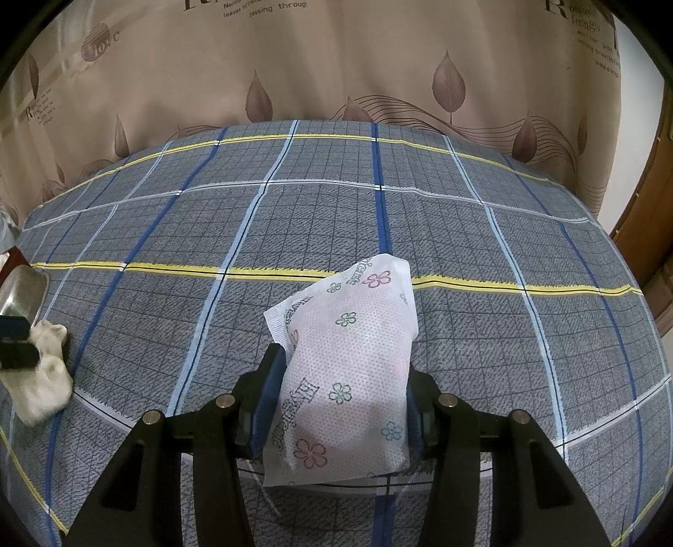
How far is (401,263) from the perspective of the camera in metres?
0.124

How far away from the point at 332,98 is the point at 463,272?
0.285 m

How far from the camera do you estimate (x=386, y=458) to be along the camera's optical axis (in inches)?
2.93

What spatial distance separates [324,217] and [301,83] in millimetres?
228

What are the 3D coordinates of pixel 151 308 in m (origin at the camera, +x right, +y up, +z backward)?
(-0.120, -0.015, -0.137)

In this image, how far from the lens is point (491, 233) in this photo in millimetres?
183

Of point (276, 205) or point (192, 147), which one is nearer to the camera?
point (276, 205)

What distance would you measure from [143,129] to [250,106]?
0.202 m

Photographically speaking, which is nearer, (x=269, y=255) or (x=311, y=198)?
(x=269, y=255)

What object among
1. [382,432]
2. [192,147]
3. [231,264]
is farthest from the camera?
[192,147]

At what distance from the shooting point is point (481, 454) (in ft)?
0.282

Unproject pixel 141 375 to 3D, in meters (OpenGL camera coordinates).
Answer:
(-0.108, -0.050, -0.109)

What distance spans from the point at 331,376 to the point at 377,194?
0.166 m

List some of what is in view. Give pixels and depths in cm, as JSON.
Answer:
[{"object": "white flower-printed tissue pack", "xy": [348, 370], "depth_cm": 8.9}, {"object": "leaf-print curtain", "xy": [337, 76], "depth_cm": 25.5}]

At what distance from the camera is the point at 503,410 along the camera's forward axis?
0.099 metres

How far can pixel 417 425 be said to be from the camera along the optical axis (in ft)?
0.227

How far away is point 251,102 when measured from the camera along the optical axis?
28.3 cm

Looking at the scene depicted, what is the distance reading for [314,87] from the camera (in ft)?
0.874
